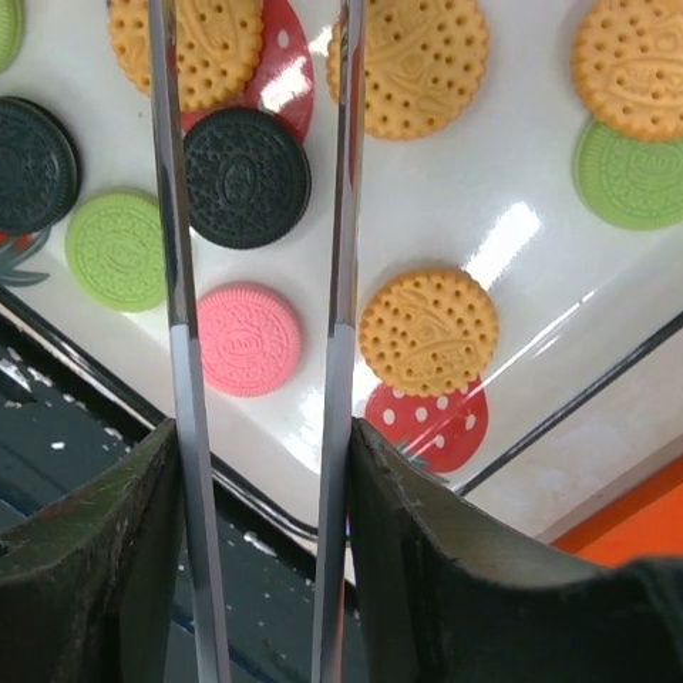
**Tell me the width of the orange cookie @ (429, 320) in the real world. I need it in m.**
~0.049m

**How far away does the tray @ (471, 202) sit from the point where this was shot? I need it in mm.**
~209mm

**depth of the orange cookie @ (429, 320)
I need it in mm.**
~216mm

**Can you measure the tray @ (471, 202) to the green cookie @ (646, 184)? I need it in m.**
~0.054m

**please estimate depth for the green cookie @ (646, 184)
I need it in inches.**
~7.7in

